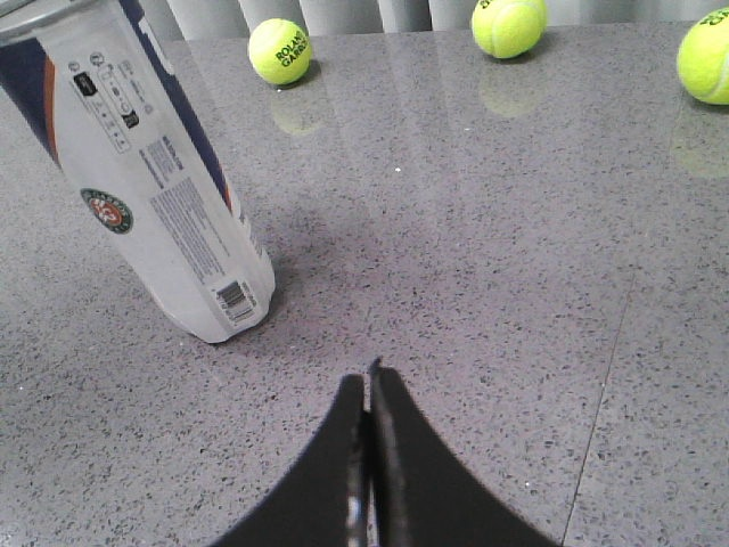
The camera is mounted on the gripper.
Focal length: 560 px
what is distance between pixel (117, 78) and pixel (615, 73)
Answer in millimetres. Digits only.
384
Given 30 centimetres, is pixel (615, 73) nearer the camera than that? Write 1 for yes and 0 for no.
0
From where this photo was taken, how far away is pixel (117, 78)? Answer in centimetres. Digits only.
23.5
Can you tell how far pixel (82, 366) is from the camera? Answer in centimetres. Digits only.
36.8
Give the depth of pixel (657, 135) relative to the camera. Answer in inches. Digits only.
15.2
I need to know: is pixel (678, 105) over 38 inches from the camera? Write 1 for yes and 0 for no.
0
